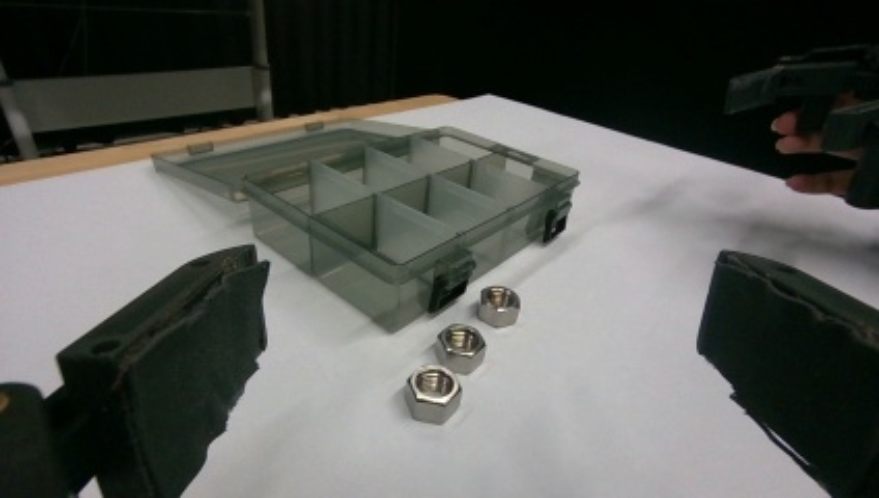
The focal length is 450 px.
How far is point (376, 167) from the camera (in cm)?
33.0
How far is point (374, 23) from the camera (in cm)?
259.4
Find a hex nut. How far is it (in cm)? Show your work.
Pixel: (432, 393)
Endpoints: (405, 395), (461, 395)
Apparent size = 461 - 405 = 56 px
Physical size ≈ 2.3 cm
Depth = focal length * physical size / apparent size = 450 * 2.3 / 56 = 18.5 cm
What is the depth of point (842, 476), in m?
0.064
